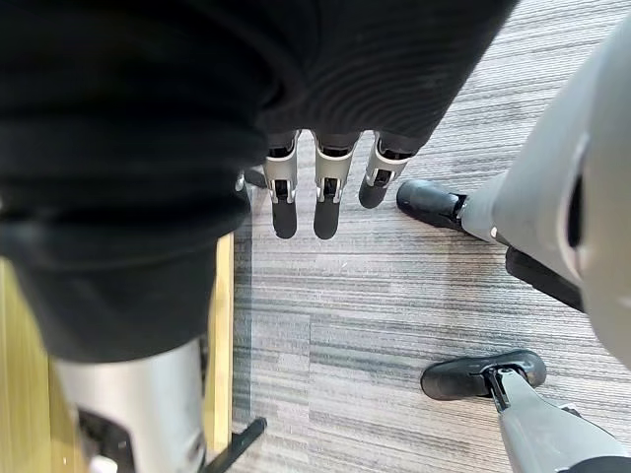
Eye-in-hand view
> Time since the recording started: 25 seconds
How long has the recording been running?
25 seconds
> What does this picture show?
A wrist camera looks past a black robotic hand with silver and black fingers toward a grey streaked floor, with grey and black robot legs on the right and a yellow wooden surface on the left.
> The floor at pixel [395, 315] — depth? Use cm. Round it. Tell me briefly.
Somewhere near 55 cm.
> Which is the more faraway one, pixel [508, 314] or pixel [409, 127]? Tell me briefly.
The farther one is pixel [508, 314].
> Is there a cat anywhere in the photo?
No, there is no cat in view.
